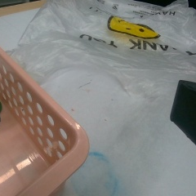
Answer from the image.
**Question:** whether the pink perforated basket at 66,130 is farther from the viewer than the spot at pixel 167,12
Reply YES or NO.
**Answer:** NO

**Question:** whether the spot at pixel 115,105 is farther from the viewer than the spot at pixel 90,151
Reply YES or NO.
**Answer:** YES

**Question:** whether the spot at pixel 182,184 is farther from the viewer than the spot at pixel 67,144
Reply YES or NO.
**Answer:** YES

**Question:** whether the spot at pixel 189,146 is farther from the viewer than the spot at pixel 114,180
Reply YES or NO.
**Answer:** YES

